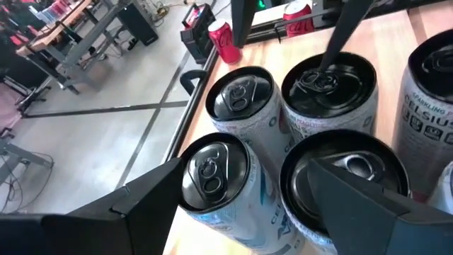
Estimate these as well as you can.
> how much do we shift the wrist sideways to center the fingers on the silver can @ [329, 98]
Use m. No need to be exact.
For the silver can @ [329, 98]: 0.05 m right.
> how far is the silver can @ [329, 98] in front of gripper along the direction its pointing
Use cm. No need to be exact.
About 3 cm, forward only.
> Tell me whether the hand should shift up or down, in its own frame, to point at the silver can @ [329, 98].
Move the gripper up.
